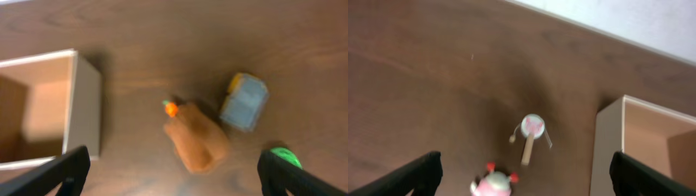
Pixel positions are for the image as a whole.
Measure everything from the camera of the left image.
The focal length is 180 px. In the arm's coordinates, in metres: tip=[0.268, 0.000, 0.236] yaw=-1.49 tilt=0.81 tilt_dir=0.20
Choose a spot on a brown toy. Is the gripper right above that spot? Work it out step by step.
Brown toy: pixel (198, 135)
Spot straight below the gripper: (188, 165)
Error right in the picture ≈ 0.017 m
Error up in the picture ≈ 0.042 m
Picture right, in the arm's axes = (cos(yaw), sin(yaw)) = (cos(-1.49), sin(-1.49)) = (0.081, -0.997)
Picture up, in the arm's axes = (-sin(yaw), cos(yaw)) = (0.997, 0.081)
Move = error right × picture right + error up × picture up = 0.017 × (0.081, -0.997) + 0.042 × (0.997, 0.081) = (0.043, -0.014) m
New position = tip + move = (0.268, 0.000) + (0.043, -0.014) = (0.311, -0.014) m
Distance to move = √(0.043² + (-0.014)²) = 0.045 m
Lined up (within 0.02 m)? 0.045 ≥ 0.02, so no
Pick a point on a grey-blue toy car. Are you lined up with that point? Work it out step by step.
Grey-blue toy car: pixel (246, 102)
Spot straight below the gripper: (188, 165)
Error right in the picture ≈ 0.094 m
Error up in the picture ≈ 0.093 m
Picture right, in the arm's axes = (cos(yaw), sin(yaw)) = (cos(-1.49), sin(-1.49)) = (0.081, -0.997)
Picture up, in the arm's axes = (-sin(yaw), cos(yaw)) = (0.997, 0.081)
Move = error right × picture right + error up × picture up = 0.094 × (0.081, -0.997) + 0.093 × (0.997, 0.081) = (0.100, -0.086) m
New position = tip + move = (0.268, 0.000) + (0.100, -0.086) = (0.368, -0.086) m
Distance to move = √(0.100² + (-0.086)²) = 0.132 m
Lined up (within 0.02 m)? 0.132 ≥ 0.02, so no
